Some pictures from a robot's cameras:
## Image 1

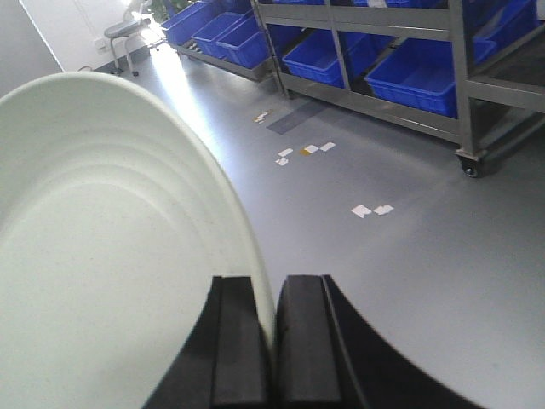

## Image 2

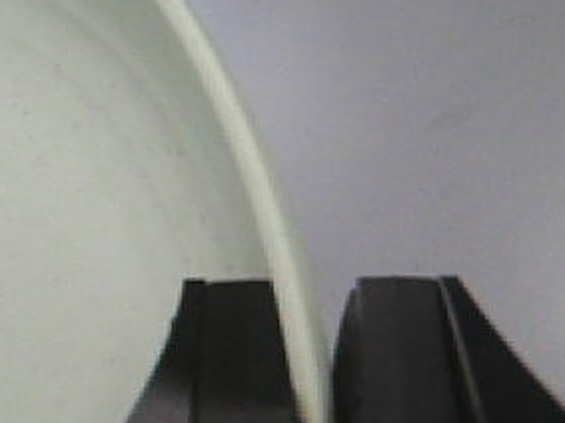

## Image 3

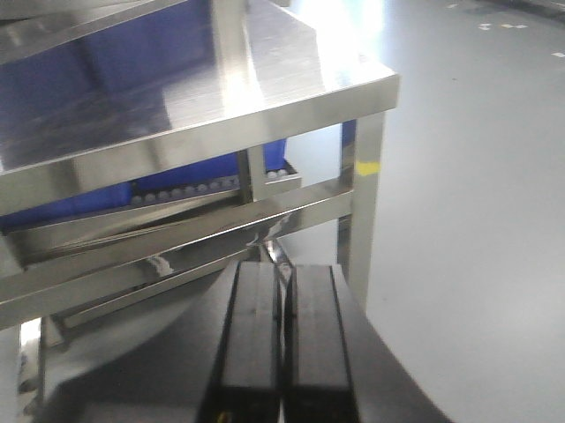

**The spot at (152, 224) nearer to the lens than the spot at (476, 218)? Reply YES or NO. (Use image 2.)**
YES.

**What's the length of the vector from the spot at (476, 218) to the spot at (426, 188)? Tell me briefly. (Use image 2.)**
0.11 m

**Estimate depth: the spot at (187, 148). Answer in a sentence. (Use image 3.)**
The spot at (187, 148) sits about 0.42 m away.

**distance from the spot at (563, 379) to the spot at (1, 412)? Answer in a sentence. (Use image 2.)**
That's roughly 1.12 m.

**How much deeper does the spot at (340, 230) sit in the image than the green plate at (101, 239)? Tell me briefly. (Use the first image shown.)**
Just about 1.36 m.

